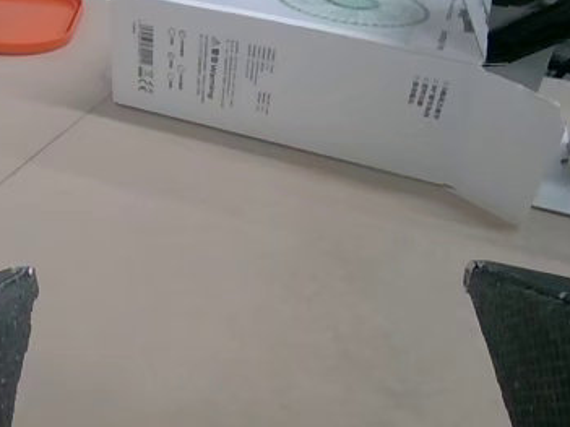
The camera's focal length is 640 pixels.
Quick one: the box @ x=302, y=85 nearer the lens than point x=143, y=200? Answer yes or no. no
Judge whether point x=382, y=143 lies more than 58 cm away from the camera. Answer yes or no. no
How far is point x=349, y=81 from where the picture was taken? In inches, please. The depth is 16.1 in.
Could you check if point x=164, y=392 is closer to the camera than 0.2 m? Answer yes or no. no
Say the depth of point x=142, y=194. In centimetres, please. 36.6 cm or so.
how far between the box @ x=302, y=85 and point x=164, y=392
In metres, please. Approximately 0.235 m.
